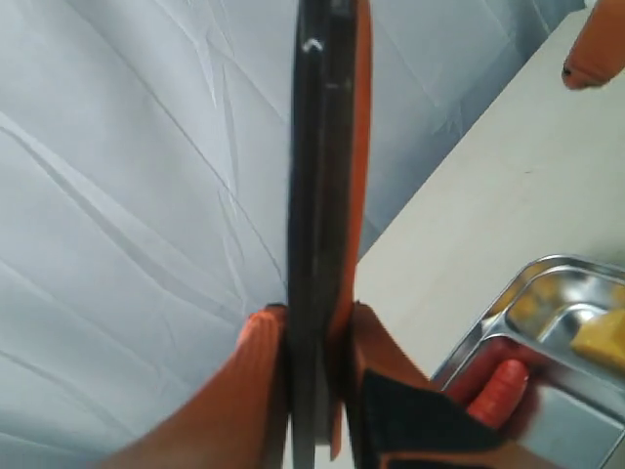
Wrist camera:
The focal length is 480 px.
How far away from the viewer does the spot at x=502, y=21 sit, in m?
Estimated at 0.947m.
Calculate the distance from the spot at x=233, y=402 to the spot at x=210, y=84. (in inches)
Best guess: 26.6in.
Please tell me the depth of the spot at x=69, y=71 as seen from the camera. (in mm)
I'd say 610mm.
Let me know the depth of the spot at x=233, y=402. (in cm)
It's about 7.5cm away.
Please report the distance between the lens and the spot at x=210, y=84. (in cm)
I'd say 70.2cm.
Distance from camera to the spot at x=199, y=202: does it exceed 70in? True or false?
False.
